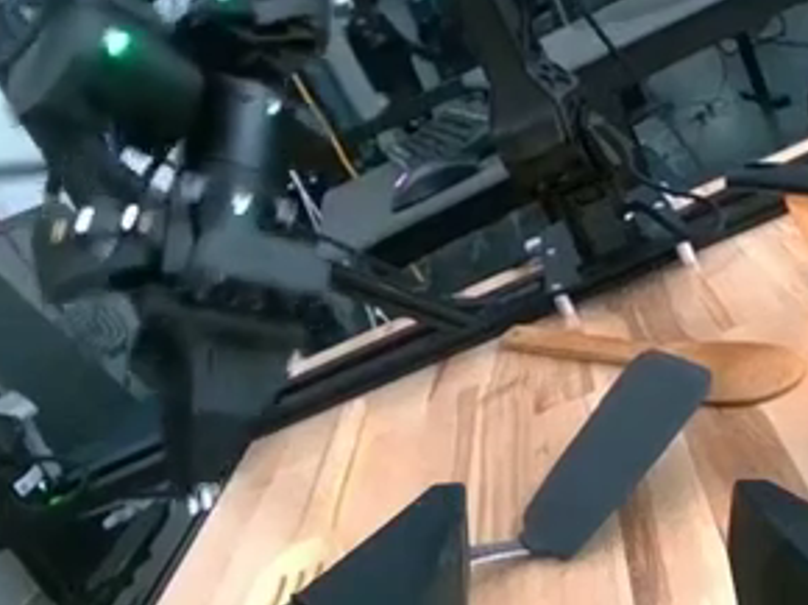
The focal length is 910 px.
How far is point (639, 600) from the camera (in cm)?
38.9
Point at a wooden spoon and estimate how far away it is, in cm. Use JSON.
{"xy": [753, 372], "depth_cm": 52.3}
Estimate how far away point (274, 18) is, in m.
0.443
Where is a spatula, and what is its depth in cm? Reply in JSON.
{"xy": [600, 455], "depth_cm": 46.5}
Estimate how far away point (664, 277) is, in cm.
74.0
